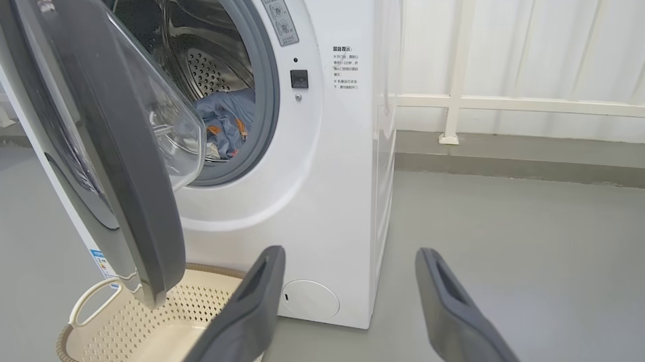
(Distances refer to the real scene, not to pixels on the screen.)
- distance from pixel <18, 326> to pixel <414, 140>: 1090 mm
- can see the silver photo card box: 0
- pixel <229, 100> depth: 570 mm
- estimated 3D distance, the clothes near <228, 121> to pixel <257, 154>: 150 mm
